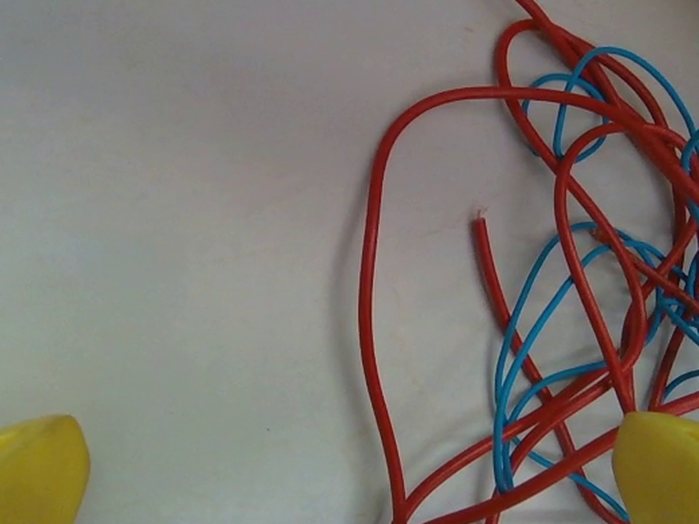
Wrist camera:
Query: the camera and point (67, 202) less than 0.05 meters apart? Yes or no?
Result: No
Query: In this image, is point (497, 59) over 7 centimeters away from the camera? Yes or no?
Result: Yes
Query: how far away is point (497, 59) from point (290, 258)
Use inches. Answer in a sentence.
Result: Taking depth into account, point (290, 258) and point (497, 59) are 3.3 inches apart.
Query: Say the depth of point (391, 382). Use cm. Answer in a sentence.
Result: The z-distance from the camera to point (391, 382) is 13.5 centimeters.
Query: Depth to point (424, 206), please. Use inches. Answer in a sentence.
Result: Measured from the camera, point (424, 206) is 5.5 inches away.
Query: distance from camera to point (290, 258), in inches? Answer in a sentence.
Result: The z-distance from the camera to point (290, 258) is 4.9 inches.
